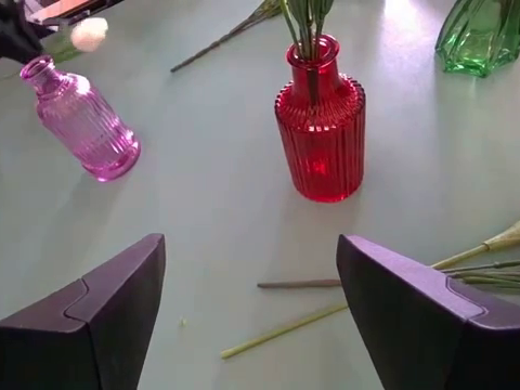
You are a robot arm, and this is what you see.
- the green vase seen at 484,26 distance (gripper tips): 32 cm.
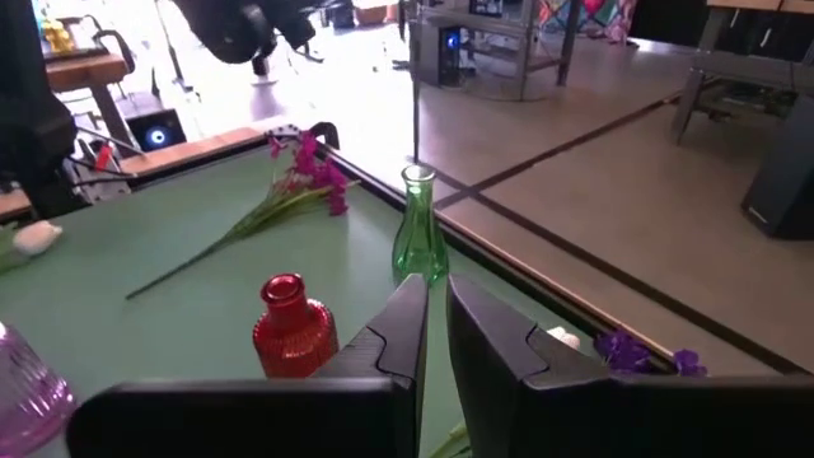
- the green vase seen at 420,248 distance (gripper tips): 34 cm.
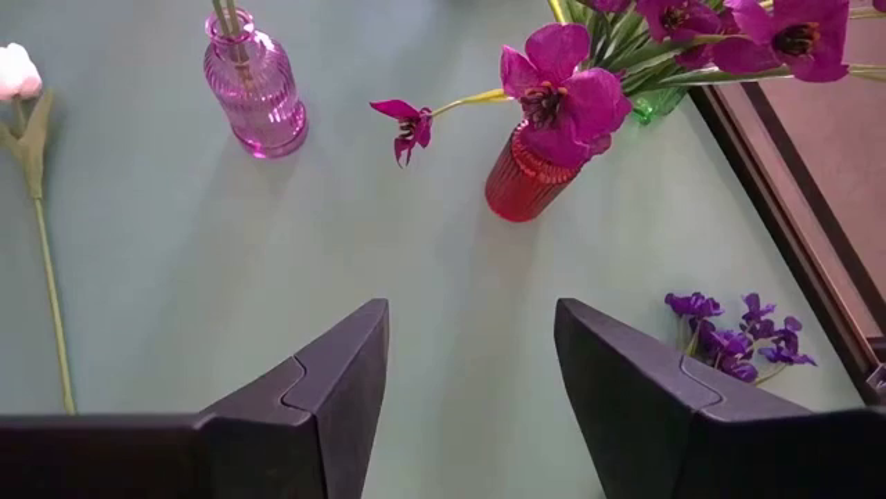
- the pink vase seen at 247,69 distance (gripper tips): 29 cm.
